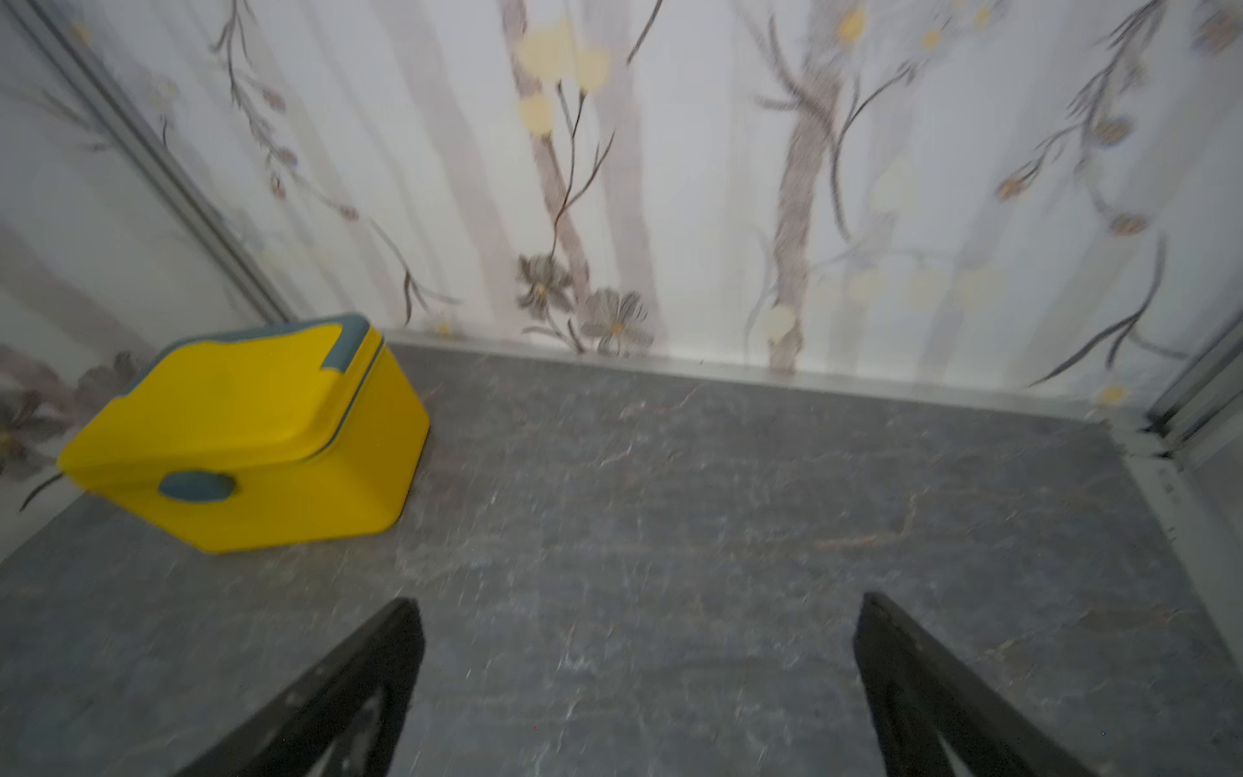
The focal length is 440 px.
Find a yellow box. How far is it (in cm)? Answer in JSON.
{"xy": [256, 431], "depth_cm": 35.3}
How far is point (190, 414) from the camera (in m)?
0.378
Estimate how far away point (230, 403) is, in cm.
38.1
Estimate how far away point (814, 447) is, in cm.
46.7
